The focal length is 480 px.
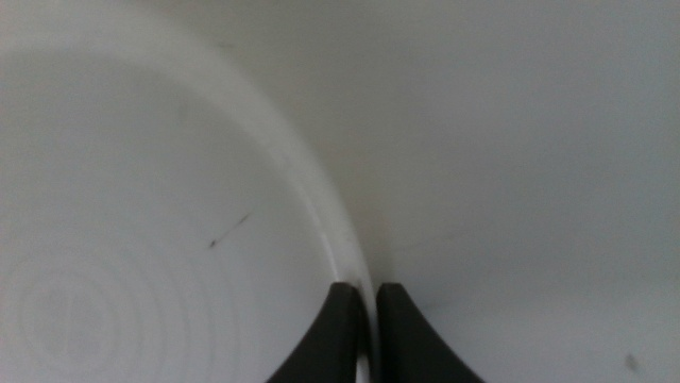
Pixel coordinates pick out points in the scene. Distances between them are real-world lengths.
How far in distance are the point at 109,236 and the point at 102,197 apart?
1.1cm

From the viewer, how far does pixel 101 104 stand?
0.130 meters

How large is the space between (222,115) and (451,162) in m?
0.059

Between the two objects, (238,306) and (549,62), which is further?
(238,306)

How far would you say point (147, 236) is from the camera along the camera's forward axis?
131 millimetres

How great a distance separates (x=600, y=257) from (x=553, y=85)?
41 millimetres

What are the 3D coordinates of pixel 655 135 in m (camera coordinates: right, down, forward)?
(0.071, -0.013, 0.105)

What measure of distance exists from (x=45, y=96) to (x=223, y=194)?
0.058 metres

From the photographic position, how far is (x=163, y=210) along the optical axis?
0.129 metres

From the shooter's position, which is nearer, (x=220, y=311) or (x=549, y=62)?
(x=549, y=62)

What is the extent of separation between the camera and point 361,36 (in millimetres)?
114

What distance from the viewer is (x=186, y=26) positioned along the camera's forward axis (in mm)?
124

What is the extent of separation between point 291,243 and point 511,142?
0.059m

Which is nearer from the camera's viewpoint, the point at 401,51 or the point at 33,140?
the point at 401,51

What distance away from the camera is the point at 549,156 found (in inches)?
4.34

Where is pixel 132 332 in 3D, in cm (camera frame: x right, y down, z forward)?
(-5.6, 3.9, 13.5)

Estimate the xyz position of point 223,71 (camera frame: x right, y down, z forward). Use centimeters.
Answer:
(-2.8, -3.1, 12.4)

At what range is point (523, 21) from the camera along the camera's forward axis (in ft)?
0.352

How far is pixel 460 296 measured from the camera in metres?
0.118

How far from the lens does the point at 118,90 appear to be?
0.424 ft
